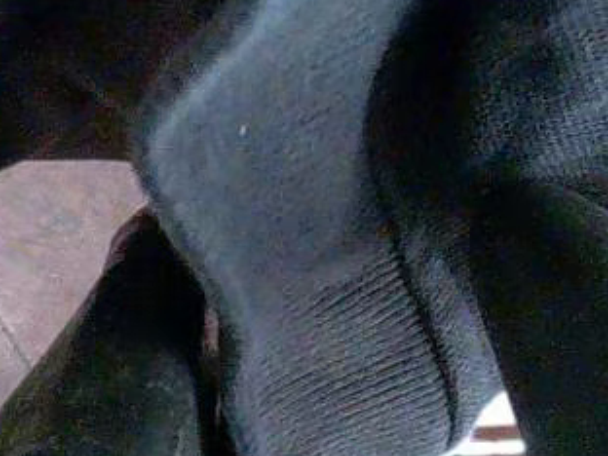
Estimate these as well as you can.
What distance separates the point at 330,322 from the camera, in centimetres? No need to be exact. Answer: Around 10 centimetres.
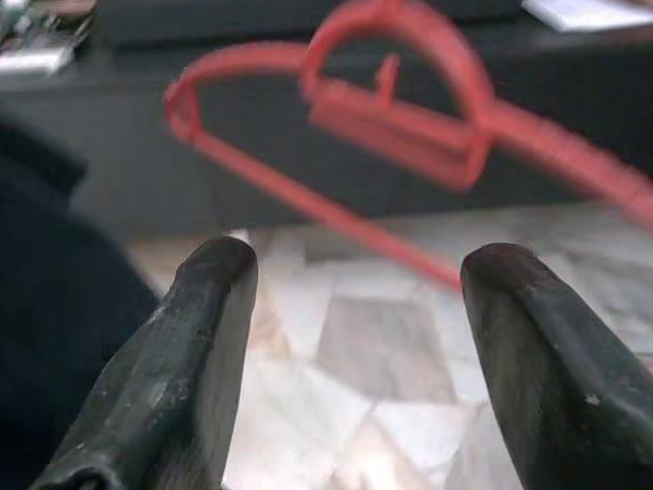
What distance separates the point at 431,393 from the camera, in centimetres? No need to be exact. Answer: Around 85 centimetres.
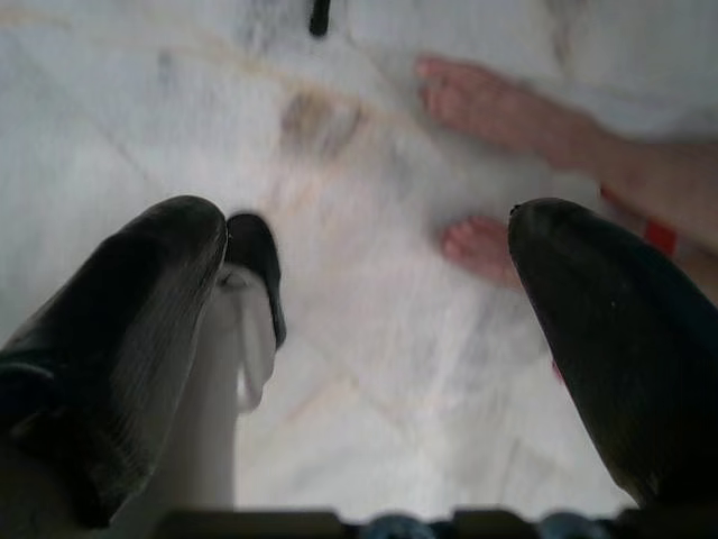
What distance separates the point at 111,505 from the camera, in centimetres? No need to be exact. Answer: Around 7 centimetres.
